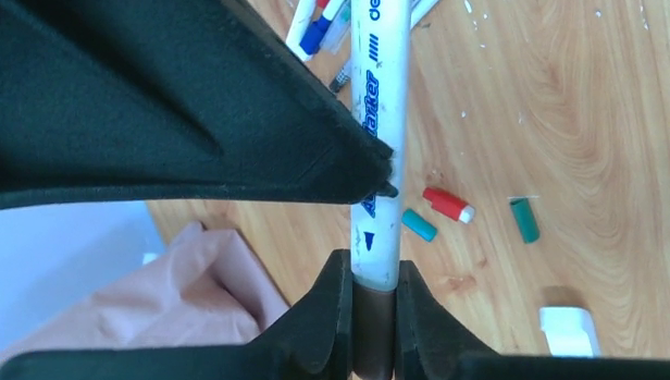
Camera distance of the white-barrelled pen located at 384,82, in millimeters? Roughly is fine. Reply in plain English.
98 millimetres.

If I'm looking through this camera, how far away is the surface at 84,37, in millimeters? Roughly is fine. Reply in plain English.
About 86 millimetres from the camera.

The surface at 90,7 vs the small white block located at 569,330: is the first one nearer the camera?
Yes.

Estimate depth: the surface at 489,145. [millimeters] Roughly is fine. Reply in plain English.
320 millimetres or so.

Compare the depth of the surface at 607,64 and the surface at 64,146. Which is farther? Reply in plain English.
That's the surface at 607,64.

What's the camera depth reading for the surface at 22,328, in millimeters? Roughly is fine. Reply in plain English.
Maybe 560 millimetres.

Give the depth of the surface at 467,10 relative to the camera. [millimeters] Roughly is fine. Reply in plain English.
The surface at 467,10 sits about 299 millimetres away.

what is distance between the surface at 64,146 and the small white block located at 569,330
[millimeters] Roughly is fine. Reply in plain English.
Straight line: 314 millimetres.

